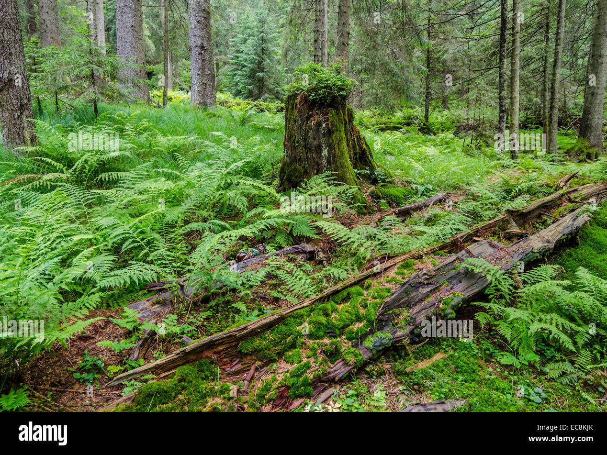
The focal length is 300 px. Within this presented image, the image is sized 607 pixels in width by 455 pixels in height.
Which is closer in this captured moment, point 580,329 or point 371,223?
point 580,329

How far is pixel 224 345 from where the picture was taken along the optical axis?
7.39 ft

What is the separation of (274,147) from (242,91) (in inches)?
501

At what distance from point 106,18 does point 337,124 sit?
98.0ft

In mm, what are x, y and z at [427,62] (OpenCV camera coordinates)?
(6303, -8405, 15144)

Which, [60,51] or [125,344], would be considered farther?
[60,51]

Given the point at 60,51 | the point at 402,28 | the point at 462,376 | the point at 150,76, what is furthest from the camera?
the point at 150,76

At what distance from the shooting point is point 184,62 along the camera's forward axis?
2827 centimetres

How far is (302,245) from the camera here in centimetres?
357

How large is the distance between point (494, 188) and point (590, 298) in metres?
2.86

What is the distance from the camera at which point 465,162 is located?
263 inches

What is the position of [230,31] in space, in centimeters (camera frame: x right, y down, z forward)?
(-679, -1811, 2767)

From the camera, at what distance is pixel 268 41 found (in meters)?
16.0

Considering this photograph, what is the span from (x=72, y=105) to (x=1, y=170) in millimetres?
2276

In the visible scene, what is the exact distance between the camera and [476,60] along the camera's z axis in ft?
42.3

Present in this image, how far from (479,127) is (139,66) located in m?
12.0

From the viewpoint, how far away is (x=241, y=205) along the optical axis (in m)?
3.87

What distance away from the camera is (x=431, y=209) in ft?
13.3

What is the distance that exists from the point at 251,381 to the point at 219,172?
9.78 ft

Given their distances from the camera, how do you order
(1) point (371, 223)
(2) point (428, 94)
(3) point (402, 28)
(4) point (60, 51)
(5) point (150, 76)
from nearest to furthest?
(1) point (371, 223) → (4) point (60, 51) → (3) point (402, 28) → (2) point (428, 94) → (5) point (150, 76)

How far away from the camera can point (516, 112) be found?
8.95 m

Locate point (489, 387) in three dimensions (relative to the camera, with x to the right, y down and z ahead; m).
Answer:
(1.31, 1.13, 2.09)

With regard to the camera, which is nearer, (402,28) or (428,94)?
(402,28)
